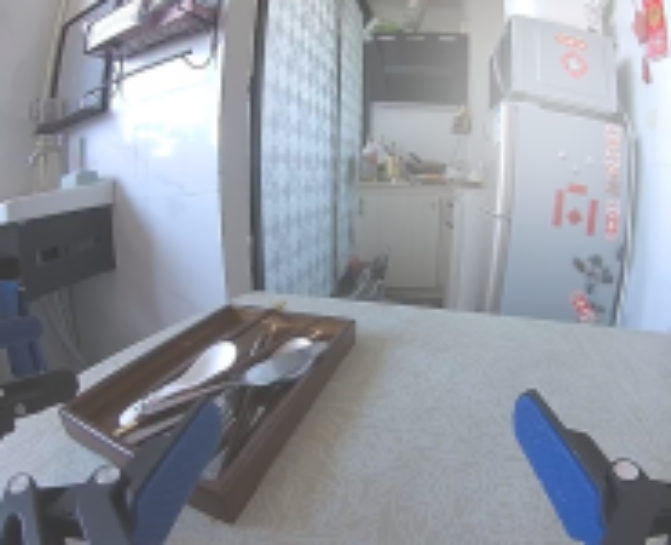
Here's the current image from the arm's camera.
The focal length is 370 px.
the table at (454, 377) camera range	34 cm
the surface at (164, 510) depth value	7 cm
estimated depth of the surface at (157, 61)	65 cm
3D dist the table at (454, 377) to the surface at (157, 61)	84 cm
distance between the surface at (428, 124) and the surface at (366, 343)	248 cm
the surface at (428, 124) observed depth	249 cm
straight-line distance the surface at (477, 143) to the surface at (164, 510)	225 cm
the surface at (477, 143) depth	196 cm
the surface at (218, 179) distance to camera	78 cm
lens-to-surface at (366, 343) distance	42 cm
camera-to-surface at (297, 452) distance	24 cm
